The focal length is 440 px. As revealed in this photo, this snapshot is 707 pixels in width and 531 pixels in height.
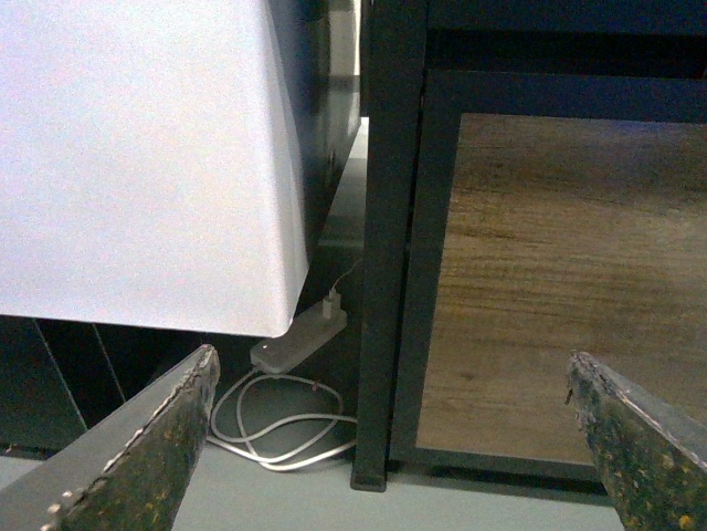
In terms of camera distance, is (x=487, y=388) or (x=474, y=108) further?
(x=487, y=388)

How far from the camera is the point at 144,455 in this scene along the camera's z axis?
70mm

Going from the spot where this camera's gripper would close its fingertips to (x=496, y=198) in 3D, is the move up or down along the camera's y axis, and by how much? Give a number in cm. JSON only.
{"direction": "up", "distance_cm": 7.9}

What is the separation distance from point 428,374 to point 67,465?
442 millimetres

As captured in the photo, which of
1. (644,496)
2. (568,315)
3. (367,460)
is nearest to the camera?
(644,496)

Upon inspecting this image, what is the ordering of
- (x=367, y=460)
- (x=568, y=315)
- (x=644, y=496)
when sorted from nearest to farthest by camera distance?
(x=644, y=496), (x=568, y=315), (x=367, y=460)

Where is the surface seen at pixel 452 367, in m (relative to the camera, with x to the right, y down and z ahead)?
(0.106, 0.104, 0.468)

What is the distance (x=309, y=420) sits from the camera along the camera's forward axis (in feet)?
2.410

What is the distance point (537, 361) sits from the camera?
449mm

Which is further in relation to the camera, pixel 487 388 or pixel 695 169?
pixel 487 388

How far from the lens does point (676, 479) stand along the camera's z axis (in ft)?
0.230

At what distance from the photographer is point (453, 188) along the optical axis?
1.170 feet

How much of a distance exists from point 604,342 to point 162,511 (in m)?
0.447

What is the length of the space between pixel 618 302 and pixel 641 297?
0.064 ft

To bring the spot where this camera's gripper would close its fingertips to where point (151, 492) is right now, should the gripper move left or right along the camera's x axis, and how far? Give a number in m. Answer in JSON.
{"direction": "left", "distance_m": 0.043}

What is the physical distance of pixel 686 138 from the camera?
317 mm

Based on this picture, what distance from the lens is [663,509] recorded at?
0.073m

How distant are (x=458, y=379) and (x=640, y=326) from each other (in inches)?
7.14

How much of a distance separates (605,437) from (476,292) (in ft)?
1.088

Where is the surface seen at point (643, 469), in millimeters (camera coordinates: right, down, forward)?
(51, 35, 77)

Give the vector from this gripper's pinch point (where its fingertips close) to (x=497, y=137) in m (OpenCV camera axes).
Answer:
(0.100, -0.121, 0.229)

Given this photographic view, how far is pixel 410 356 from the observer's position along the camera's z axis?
0.465 metres

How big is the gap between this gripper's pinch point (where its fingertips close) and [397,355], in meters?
0.387

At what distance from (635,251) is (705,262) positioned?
60 mm

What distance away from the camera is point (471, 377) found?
474 mm

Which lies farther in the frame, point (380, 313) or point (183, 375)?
point (380, 313)

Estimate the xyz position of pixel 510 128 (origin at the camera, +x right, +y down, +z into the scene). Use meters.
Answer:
(0.118, -0.105, 0.326)
